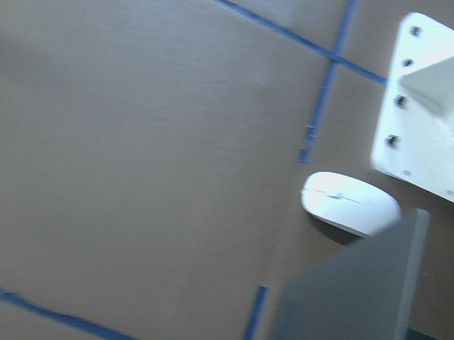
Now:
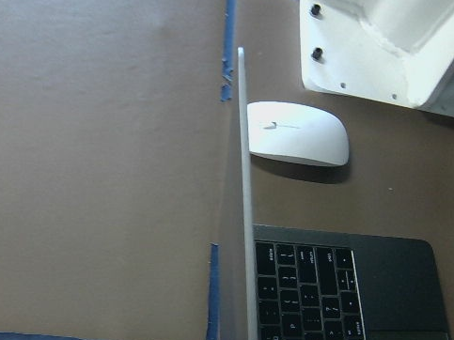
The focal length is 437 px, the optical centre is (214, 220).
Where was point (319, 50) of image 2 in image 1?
[393, 137]
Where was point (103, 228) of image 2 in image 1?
[175, 249]
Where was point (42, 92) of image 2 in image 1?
[153, 122]
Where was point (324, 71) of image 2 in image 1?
[393, 156]
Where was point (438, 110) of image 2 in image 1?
out of view
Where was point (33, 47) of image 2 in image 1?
[154, 81]
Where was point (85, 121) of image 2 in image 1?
[181, 154]
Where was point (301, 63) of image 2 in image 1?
[374, 144]
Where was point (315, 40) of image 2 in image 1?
[392, 127]
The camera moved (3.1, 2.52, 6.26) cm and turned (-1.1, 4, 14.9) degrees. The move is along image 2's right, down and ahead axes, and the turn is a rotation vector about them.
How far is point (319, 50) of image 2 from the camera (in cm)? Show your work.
Match in image 1: (393, 137)
Lens distortion: small
With the camera's turn undone = (393, 137) rotated by (1.1, -4, -14.9) degrees = (332, 92)
Parallax in y = 92 - 50 = 42 px
Pixels from centre = 92 - 220 = -128 px
Depth = (focal length · move down - pixels from centre · move ahead) / parallax = (437 · 2.52 - (-128) · 6.26) / 42 = (1101.24 - (-801.28)) / 42 = 1902.52 / 42 = 45.3 cm
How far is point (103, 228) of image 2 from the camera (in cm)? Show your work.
Match in image 1: (175, 249)
Lens distortion: small
With the camera's turn undone = (175, 249) rotated by (1.1, -4, -14.9) degrees = (152, 254)
Parallax in x = 152 - 103 = 49 px
Pixels from centre = 152 - 214 = -62 px
Depth = (focal length · move right - pixels from centre · move ahead) / parallax = (437 · 3.1 - (-62) · 6.26) / 49 = (1354.7 - (-388.12)) / 49 = 1742.82 / 49 = 35.6 cm
